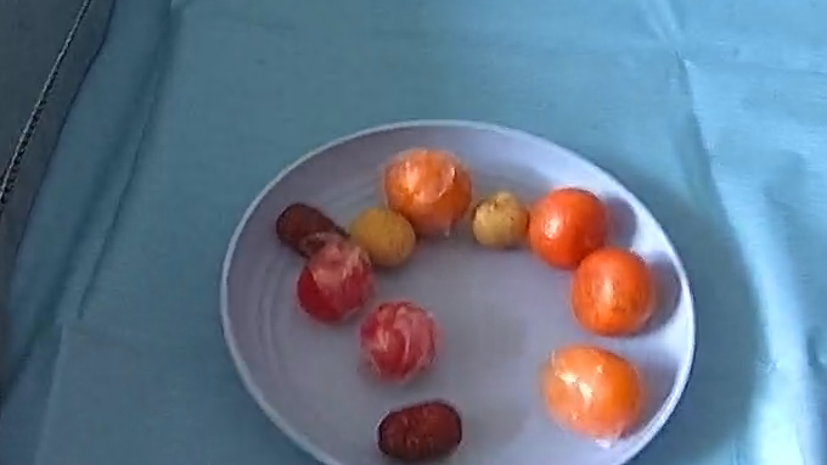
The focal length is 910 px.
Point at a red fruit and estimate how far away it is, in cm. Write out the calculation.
Position in the image: (398, 337)
Edges: (398, 301), (398, 381)
Apparent size = 381 - 301 = 80 px
Actual size ~ 3.1 cm
Depth = focal length * actual size / apparent size = 910 * 3.1 / 80 = 35.3 cm
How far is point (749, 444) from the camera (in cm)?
33.9
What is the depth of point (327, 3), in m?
0.517
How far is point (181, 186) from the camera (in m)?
0.418
